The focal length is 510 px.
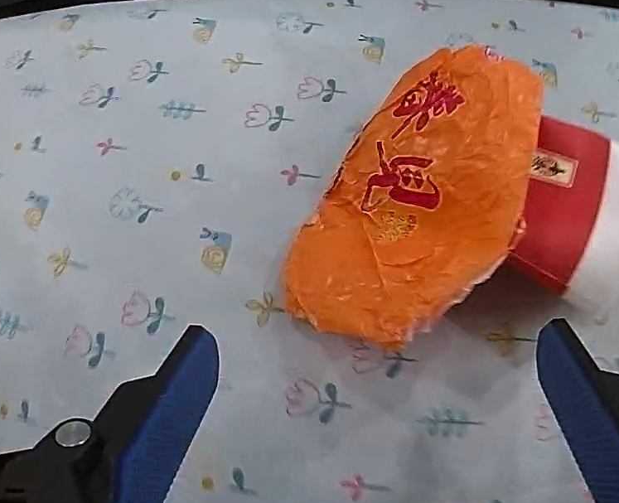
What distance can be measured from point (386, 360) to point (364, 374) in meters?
0.010

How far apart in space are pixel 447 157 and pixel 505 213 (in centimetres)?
2.9

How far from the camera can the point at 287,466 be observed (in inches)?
7.13

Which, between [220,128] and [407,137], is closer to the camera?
[407,137]

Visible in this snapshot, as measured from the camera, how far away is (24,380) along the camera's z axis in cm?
19.6

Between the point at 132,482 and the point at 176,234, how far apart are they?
6.02 inches

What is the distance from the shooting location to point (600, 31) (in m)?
0.260

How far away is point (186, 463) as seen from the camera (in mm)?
183

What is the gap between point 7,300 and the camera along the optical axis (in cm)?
21.1

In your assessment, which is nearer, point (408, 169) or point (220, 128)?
point (408, 169)

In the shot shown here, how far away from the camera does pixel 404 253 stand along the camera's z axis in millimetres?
169

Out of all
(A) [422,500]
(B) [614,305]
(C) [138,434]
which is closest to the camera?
(C) [138,434]

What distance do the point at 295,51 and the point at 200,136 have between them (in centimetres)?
7.1

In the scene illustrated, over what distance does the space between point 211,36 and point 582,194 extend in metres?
0.212

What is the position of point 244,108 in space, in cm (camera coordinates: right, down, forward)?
(-3.4, -7.0, 24.7)

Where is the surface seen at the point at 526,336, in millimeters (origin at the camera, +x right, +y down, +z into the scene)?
(88, 37, 194)

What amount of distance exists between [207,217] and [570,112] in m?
0.191

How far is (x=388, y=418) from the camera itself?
0.186 m

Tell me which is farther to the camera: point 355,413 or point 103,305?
point 103,305

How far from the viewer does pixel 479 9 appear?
0.268m

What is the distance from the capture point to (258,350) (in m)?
0.200

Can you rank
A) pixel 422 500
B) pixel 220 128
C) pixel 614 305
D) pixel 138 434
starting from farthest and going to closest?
pixel 220 128, pixel 614 305, pixel 422 500, pixel 138 434

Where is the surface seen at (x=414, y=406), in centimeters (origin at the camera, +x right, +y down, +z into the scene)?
(3.9, 6.0, 18.7)
